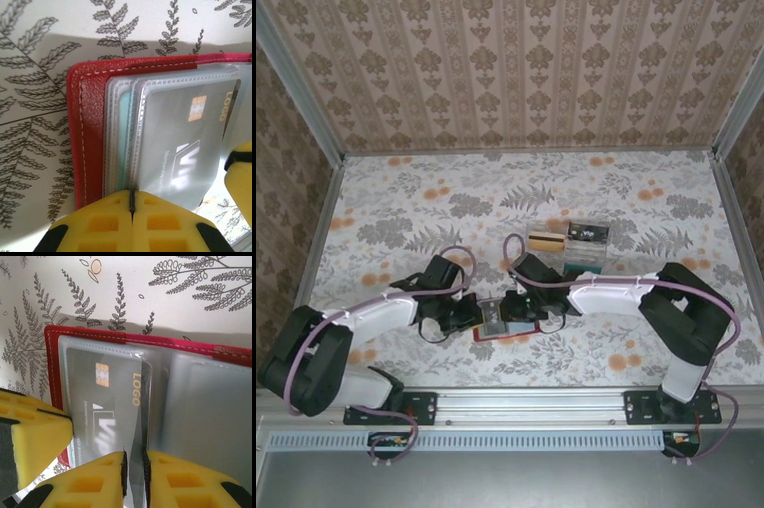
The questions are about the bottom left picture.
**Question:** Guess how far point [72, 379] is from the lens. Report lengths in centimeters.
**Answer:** about 12.1 centimeters

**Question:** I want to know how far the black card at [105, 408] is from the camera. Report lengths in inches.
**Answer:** about 4.6 inches

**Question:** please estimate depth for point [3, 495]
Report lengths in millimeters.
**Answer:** about 99 millimeters

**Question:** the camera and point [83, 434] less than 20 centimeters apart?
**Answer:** yes

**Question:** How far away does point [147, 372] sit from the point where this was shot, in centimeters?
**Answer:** about 9.7 centimeters

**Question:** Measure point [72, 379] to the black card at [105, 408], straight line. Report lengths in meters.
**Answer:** about 0.027 meters

